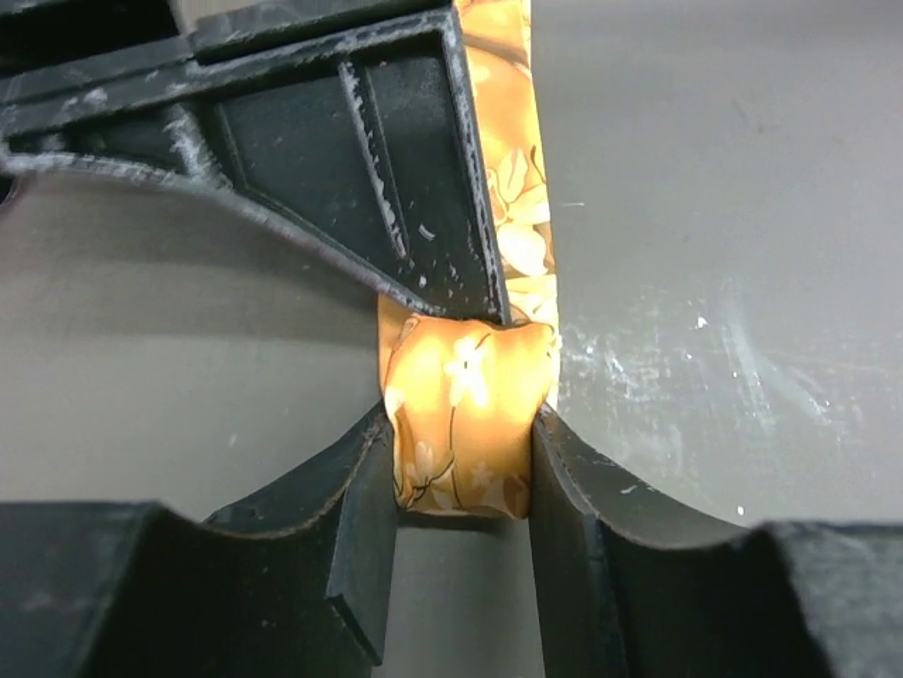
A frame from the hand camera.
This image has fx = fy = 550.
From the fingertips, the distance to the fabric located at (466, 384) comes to 2 cm.
